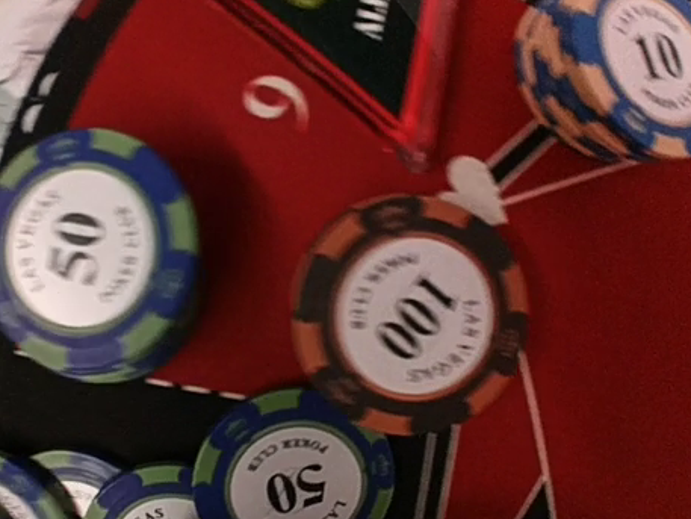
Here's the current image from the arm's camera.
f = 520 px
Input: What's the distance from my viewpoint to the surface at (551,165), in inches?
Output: 4.1 inches
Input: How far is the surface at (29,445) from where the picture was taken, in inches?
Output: 3.6 inches
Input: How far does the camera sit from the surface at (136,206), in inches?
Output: 3.0 inches
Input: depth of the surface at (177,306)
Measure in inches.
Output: 3.0 inches
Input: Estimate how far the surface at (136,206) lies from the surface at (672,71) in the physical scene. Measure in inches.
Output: 3.9 inches
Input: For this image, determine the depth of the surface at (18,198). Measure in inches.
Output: 2.9 inches
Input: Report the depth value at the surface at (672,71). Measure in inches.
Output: 3.2 inches
